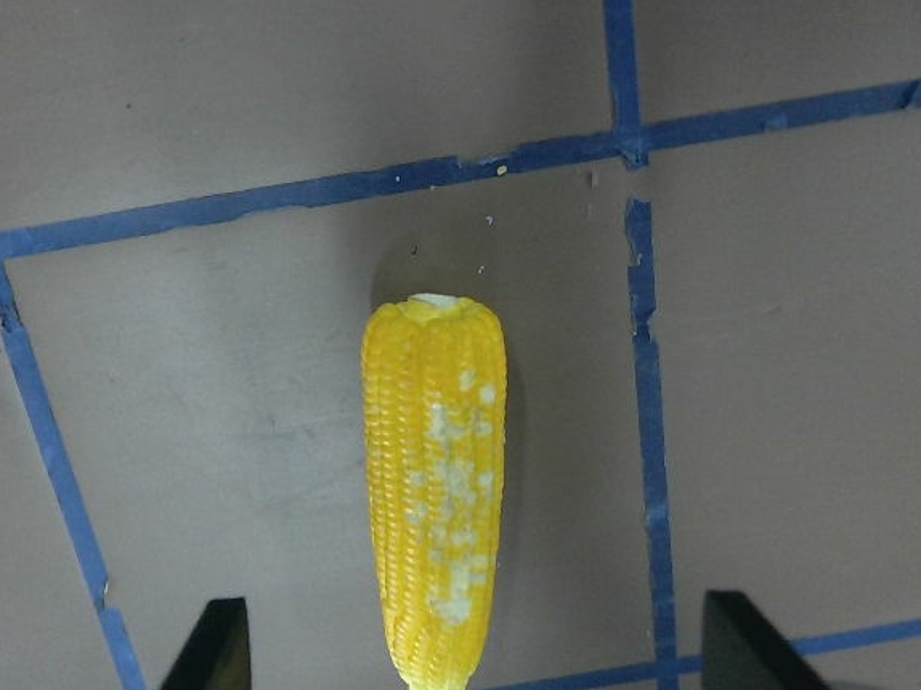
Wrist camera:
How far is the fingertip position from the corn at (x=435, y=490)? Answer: approximately 7.6 centimeters
